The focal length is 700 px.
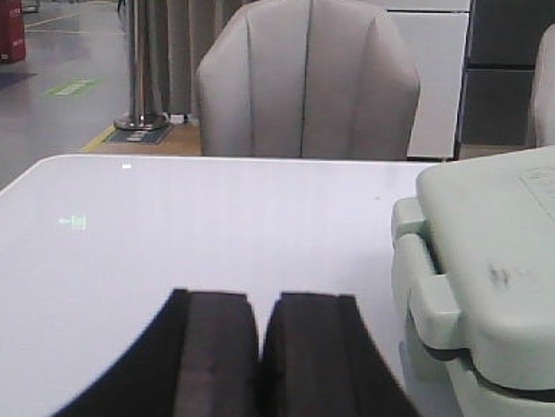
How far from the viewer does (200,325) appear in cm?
10.5

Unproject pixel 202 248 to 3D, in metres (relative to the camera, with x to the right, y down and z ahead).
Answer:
(-0.072, 0.037, 0.668)

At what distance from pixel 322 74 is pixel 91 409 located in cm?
156.7

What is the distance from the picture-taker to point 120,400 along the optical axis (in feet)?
0.27

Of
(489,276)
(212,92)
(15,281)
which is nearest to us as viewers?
(489,276)

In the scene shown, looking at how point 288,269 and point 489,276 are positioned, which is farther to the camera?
point 288,269

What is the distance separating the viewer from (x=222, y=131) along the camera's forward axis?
157.1cm

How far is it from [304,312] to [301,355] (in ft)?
0.04

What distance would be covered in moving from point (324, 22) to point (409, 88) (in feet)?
0.87

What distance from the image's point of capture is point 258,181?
85.5cm

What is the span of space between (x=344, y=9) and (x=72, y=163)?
0.87m

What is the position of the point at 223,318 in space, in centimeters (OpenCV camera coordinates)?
(-0.8, 1.7, 10.8)

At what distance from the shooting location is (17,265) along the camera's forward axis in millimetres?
625

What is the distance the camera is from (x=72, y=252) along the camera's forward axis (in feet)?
2.14

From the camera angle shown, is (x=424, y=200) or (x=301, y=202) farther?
(x=301, y=202)

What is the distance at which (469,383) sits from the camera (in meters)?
0.37

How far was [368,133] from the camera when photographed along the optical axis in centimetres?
156.6

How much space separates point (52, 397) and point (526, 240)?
0.30m

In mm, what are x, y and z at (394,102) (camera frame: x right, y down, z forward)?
(251, -226, 1506)

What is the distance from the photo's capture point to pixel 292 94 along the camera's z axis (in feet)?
5.33

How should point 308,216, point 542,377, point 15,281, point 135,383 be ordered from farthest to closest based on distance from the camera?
1. point 308,216
2. point 15,281
3. point 542,377
4. point 135,383

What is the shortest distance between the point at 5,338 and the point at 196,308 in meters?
0.45

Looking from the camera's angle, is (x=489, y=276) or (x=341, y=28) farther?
(x=341, y=28)
